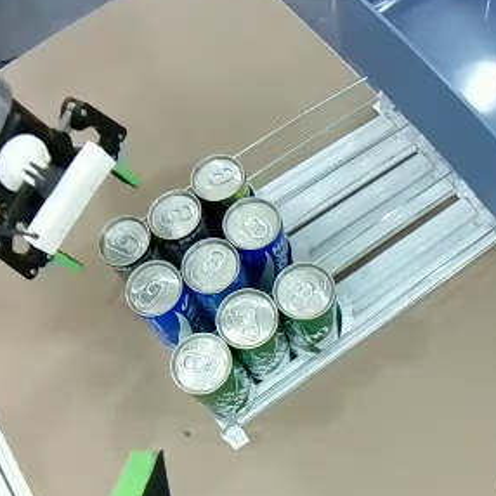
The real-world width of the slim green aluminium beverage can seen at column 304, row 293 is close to 4 cm.
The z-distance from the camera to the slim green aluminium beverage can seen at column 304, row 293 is 52 cm.
